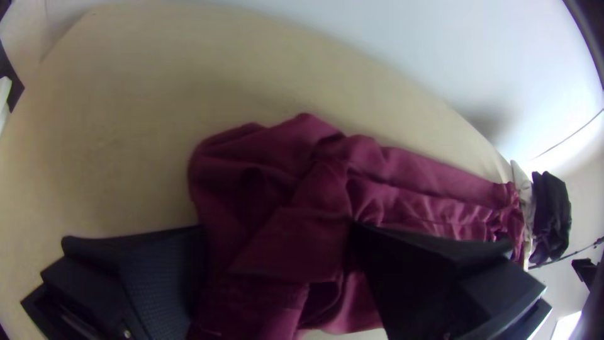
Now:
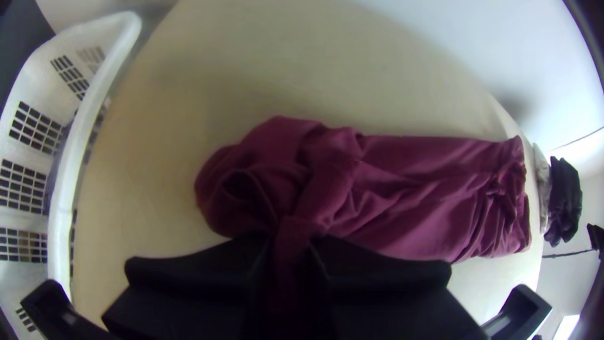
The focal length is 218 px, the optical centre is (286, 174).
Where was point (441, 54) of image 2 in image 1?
[390, 67]
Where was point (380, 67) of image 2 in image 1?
[261, 100]
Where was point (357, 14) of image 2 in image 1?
[250, 23]
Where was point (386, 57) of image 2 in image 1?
[279, 82]
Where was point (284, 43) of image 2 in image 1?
[113, 91]
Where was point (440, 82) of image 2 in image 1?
[382, 109]
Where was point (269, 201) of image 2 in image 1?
moved
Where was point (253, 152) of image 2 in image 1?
moved
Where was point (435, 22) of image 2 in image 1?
[384, 28]
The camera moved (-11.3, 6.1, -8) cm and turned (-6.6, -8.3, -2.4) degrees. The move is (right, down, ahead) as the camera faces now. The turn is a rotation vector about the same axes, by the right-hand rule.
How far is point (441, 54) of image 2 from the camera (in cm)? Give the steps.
Same point in image 1: (390, 67)
Lens distortion: too large to triangulate
Depth ≈ 28.6 cm
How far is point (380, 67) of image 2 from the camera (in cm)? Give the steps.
Same point in image 1: (261, 100)
Lens distortion: too large to triangulate
Depth ≈ 23.2 cm
